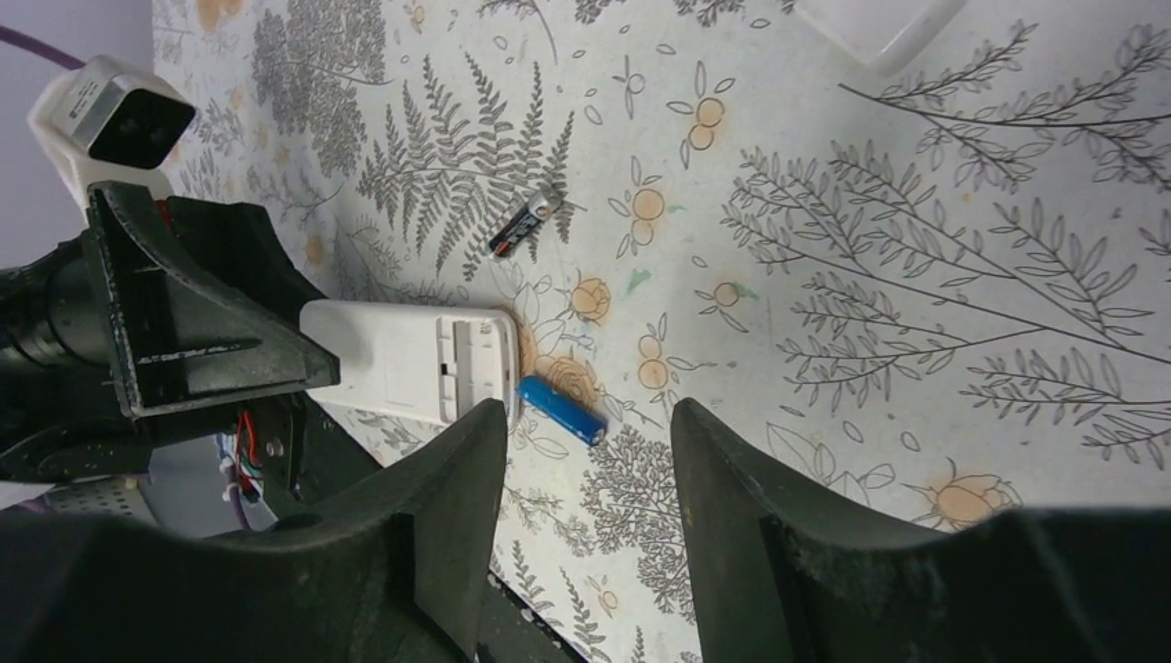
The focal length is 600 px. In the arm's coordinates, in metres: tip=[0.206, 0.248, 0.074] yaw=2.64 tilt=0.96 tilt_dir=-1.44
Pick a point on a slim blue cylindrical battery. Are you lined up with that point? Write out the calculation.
Slim blue cylindrical battery: at (566, 413)
Going straight down, the gripper lands at: (721, 367)
Offset right in the picture ≈ -0.063 m
Offset up in the picture ≈ -0.025 m
Picture right, in the arm's axes = (cos(yaw), sin(yaw)) = (cos(2.64), sin(2.64)) = (-0.877, 0.481)
Picture up, in the arm's axes = (-sin(yaw), cos(yaw)) = (-0.481, -0.877)
Move = offset right × picture right + offset up × picture up = -0.063 × (-0.877, 0.481) + (-0.025) × (-0.481, -0.877) = (0.067, -0.008) m
New position = tip + move = (0.206, 0.248) + (0.067, -0.008) = (0.273, 0.240) m
Length of the move = √(0.067² + (-0.008)²) = 0.067 m
Lined up (within 0.02 m)? 0.067 ≥ 0.02, so no
